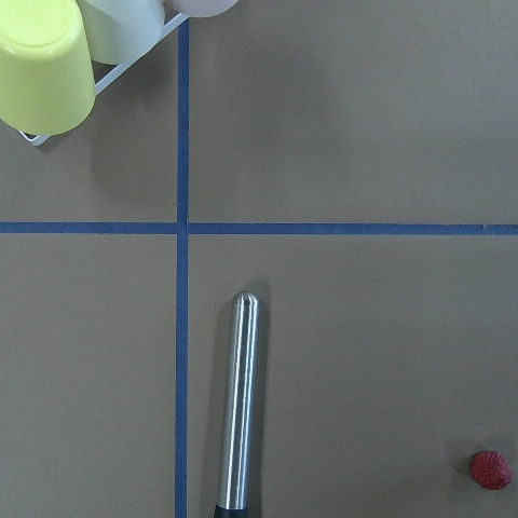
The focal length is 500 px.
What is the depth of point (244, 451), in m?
0.406
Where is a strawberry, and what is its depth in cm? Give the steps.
Pixel: (489, 469)
Edge pixels: (490, 450), (490, 489)
Size in pixels = 489 - 450 = 39 px
Physical size ~ 3.0 cm
Distance from the camera = focal length * physical size / size in pixels = 500 * 3.0 / 39 = 38.5 cm
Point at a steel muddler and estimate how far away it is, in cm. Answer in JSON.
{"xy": [240, 410], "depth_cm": 40.9}
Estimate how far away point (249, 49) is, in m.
0.449
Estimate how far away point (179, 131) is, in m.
0.442
